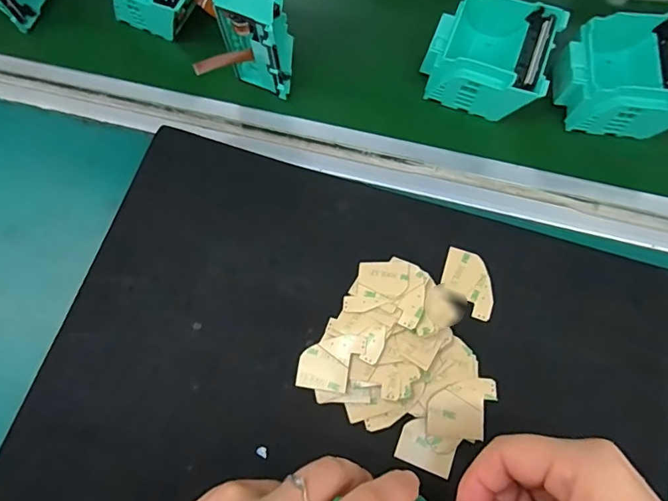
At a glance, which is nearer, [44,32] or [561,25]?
[561,25]

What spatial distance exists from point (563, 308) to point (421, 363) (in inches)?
3.54

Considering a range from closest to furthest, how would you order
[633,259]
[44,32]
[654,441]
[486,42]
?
1. [654,441]
2. [633,259]
3. [486,42]
4. [44,32]

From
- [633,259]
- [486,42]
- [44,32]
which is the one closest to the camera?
[633,259]

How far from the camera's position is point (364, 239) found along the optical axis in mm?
292

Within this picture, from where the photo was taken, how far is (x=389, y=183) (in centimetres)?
30.8

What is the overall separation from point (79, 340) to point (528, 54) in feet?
1.110

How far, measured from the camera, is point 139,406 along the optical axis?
0.264m

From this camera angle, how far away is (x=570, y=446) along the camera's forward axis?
194 millimetres

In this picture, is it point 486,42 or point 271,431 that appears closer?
point 271,431

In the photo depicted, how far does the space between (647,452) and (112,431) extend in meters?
0.287

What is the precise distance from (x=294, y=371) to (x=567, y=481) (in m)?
0.142

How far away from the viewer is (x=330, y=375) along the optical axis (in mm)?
264

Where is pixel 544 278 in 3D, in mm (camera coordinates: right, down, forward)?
(125, 16, 282)

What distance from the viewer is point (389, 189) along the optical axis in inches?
11.99

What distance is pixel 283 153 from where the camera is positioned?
1.041 ft

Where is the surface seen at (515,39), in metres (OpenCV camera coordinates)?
(0.126, -0.148, 0.326)

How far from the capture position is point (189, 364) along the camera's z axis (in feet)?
0.889

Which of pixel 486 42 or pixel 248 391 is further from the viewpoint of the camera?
pixel 486 42

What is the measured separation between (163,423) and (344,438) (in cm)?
10.1

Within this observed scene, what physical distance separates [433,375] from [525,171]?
0.500 ft

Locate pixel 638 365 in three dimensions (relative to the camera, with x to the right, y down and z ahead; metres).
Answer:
(0.169, 0.063, 0.268)

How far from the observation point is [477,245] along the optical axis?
29.0 cm
